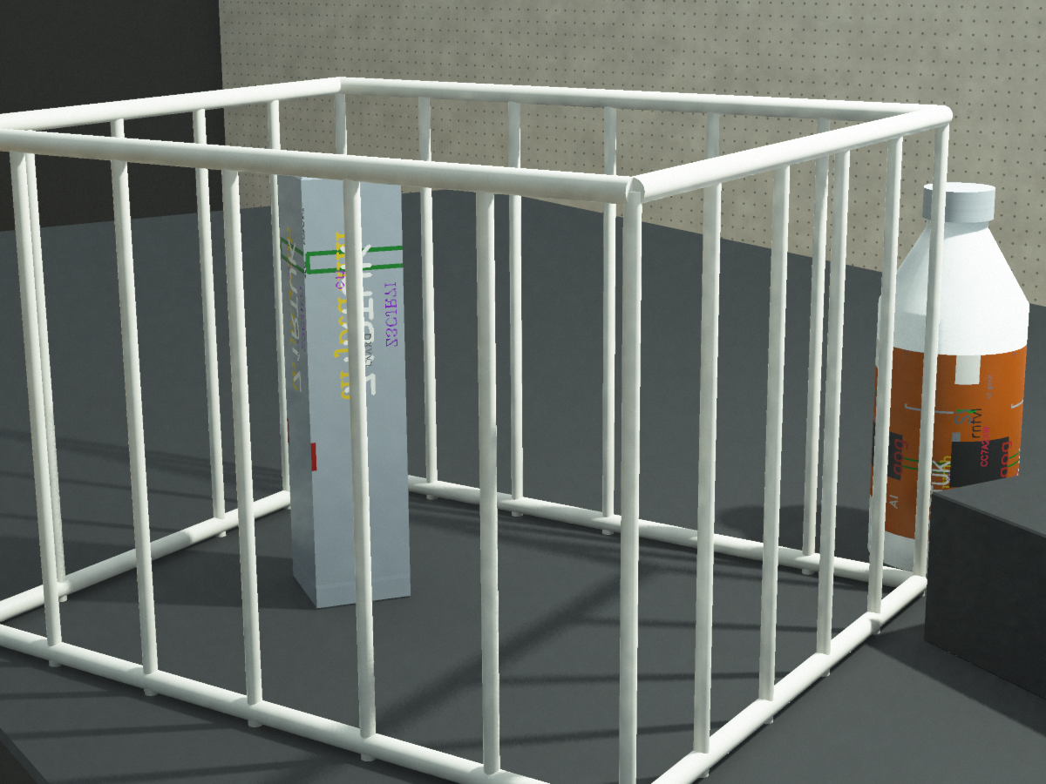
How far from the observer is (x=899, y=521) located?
0.785 m

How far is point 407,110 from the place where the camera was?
4.309 metres

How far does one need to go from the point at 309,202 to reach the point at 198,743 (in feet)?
0.704

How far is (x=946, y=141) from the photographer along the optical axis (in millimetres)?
709

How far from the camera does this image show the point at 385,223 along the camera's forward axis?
2.353 ft

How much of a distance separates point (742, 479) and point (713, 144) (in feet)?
0.717

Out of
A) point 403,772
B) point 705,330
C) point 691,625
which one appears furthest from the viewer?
point 691,625

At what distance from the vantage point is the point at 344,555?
74.4 cm

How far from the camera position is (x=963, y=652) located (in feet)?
2.260

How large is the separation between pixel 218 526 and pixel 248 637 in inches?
8.29

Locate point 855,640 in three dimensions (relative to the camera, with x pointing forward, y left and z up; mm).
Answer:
(693, -128, -96)

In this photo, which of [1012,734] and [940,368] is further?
[940,368]

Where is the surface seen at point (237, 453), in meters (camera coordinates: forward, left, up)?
(0.611, 0.097, -0.021)

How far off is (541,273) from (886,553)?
0.717 meters

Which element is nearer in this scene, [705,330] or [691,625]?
[705,330]

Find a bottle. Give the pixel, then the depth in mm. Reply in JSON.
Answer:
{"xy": [963, 366], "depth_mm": 757}

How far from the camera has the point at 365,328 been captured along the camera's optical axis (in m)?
0.725

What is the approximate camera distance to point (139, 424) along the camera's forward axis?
638 millimetres
